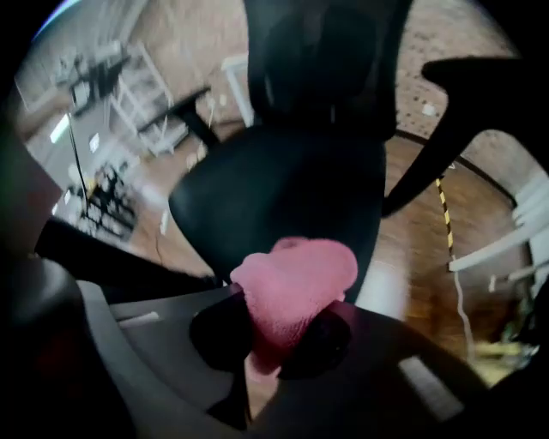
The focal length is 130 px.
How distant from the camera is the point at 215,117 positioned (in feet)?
5.297

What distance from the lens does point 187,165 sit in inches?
56.14

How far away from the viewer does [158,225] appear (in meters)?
1.091

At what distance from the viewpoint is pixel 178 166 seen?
1.500m

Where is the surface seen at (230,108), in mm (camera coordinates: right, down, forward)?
(-630, -1470, 1412)

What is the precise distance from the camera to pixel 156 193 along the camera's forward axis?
4.520 ft

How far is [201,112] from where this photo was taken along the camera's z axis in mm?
1581

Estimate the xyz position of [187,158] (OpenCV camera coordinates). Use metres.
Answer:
(-1.263, -0.820, 1.536)

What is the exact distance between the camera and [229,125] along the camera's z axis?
1.641 meters

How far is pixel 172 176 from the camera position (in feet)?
4.699

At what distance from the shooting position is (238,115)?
148.3 cm
